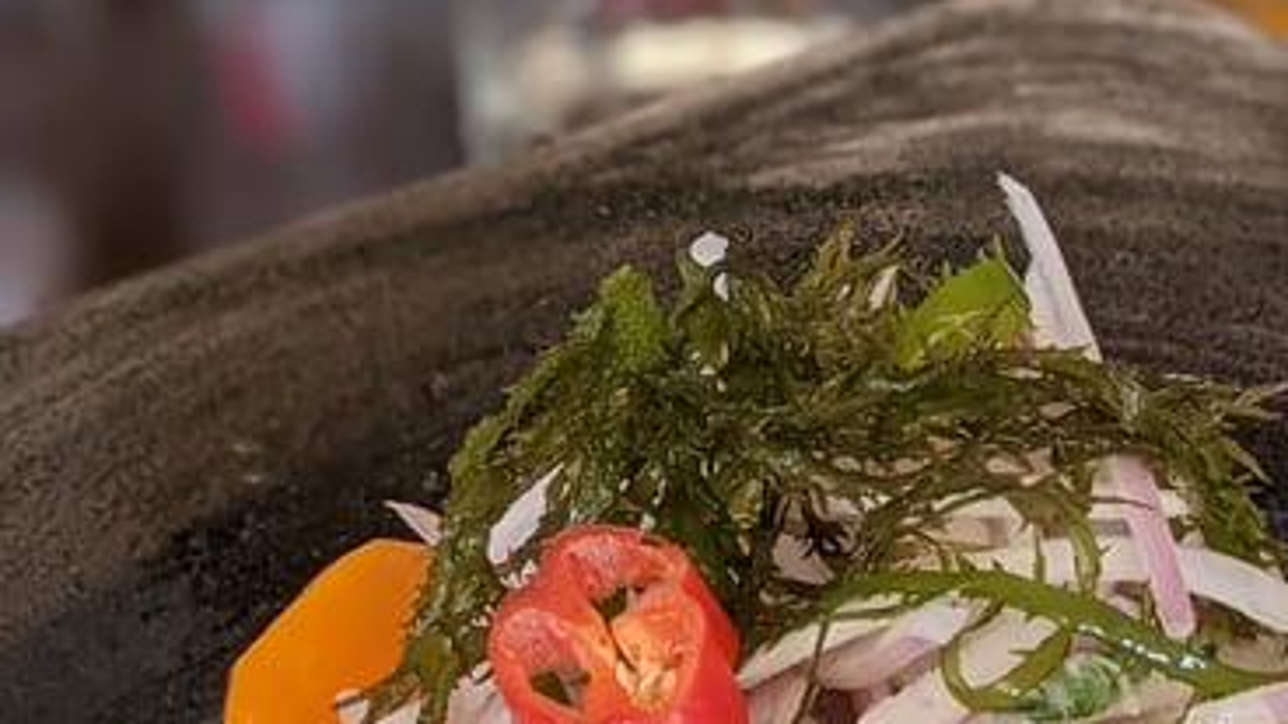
Hey, which is nearer the camera, the green herb garnish or pixel column 197, row 127?
Answer: the green herb garnish
is the camera less than 38 in away from the sliced red onion at pixel column 1125, row 466
Return a boolean.
Answer: true
How far apart, point to point, are pixel column 162, row 687 and the sliced red onion at pixel column 1125, row 466? Round it.
Answer: 5 in
How much distance separates the camera from pixel column 428, row 687? Round it.
Answer: 19 in
What distance is pixel column 1261, row 694 from the camera at? Round it.
Answer: 19 in
the camera and pixel column 162, row 687 less than 10 in apart? Return a boolean.
Answer: false
Based on this photo, what's the distance between the green herb garnish at pixel column 827, row 466 and pixel column 428, row 687? Round it.
Answer: 2 in
